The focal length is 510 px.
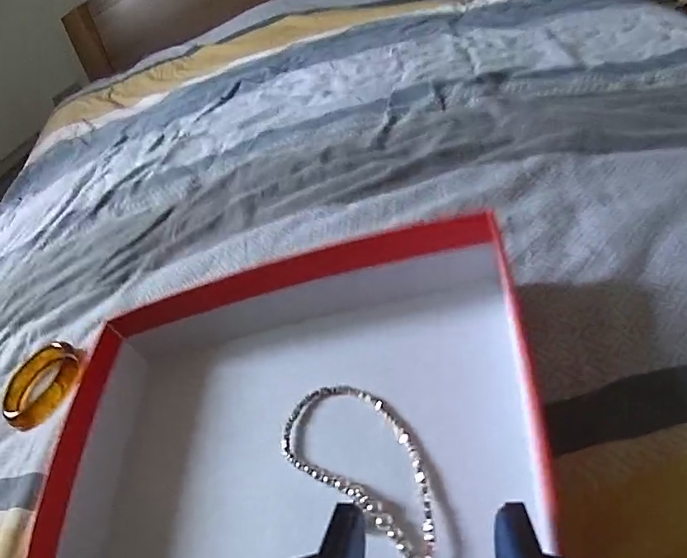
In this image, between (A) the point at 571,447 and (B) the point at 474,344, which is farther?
(B) the point at 474,344

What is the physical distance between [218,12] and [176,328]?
170.5cm

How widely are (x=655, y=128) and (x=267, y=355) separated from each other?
0.997 ft

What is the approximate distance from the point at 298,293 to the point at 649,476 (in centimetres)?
16.4

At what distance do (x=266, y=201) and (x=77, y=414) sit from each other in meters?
0.226

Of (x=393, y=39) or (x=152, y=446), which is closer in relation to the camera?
(x=152, y=446)

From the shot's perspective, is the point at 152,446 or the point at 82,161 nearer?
the point at 152,446

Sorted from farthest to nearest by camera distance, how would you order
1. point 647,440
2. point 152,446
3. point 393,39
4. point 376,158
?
point 393,39
point 376,158
point 152,446
point 647,440

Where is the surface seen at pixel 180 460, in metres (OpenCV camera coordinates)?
(-0.077, 0.079, 0.214)

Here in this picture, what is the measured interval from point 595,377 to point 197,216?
0.357m

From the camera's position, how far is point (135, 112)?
121.6 centimetres

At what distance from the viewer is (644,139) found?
29.4 centimetres

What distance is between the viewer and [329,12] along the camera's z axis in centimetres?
124.0

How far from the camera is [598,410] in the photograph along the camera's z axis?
6.07 inches

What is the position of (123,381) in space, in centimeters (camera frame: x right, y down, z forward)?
(-12.0, 4.9, 25.1)

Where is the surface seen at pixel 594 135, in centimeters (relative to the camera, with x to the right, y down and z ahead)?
(16.8, -10.8, 31.5)

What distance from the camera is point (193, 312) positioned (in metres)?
0.248

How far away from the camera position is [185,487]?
20.1cm

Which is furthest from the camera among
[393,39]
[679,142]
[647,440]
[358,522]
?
[393,39]

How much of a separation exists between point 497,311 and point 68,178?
3.294ft

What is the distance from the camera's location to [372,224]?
0.296m

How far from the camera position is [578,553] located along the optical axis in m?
0.120

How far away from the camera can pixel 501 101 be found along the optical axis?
422mm
